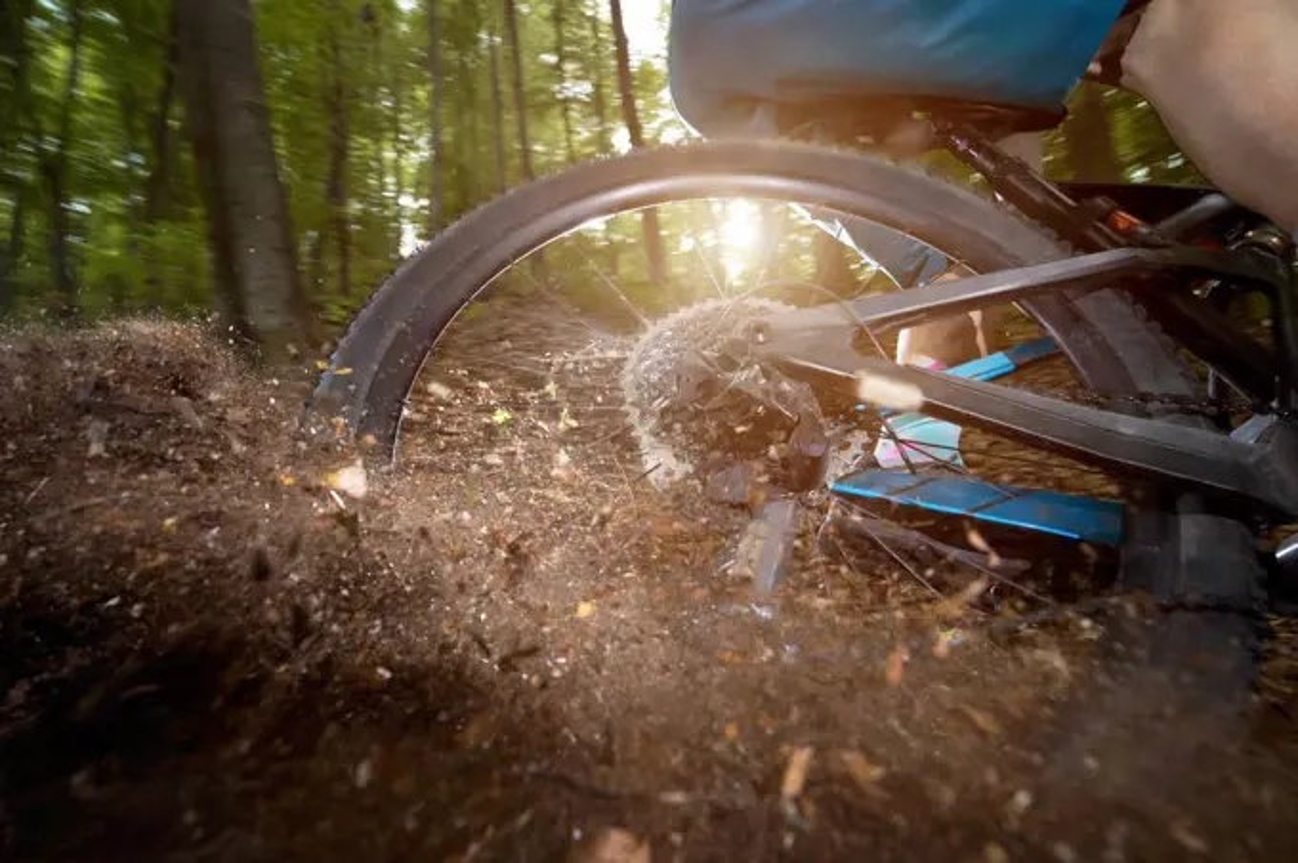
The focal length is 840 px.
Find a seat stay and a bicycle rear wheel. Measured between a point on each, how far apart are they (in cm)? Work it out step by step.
Seat stay: at (1029, 285), depth ≈ 63.8 cm
Bicycle rear wheel: at (732, 174), depth ≈ 67.0 cm
Offset in the image plane ≈ 24.3 cm
Depth offset = 67.0 − 63.8 = 3.2 cm
Total distance = √(offset in the image plane² + depth offset²) = √(24.3² + 3.2²) = 24.5 cm
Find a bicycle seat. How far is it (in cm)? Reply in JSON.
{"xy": [905, 111], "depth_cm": 67.2}
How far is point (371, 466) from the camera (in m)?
0.655
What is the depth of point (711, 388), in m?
0.711
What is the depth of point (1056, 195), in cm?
67.9
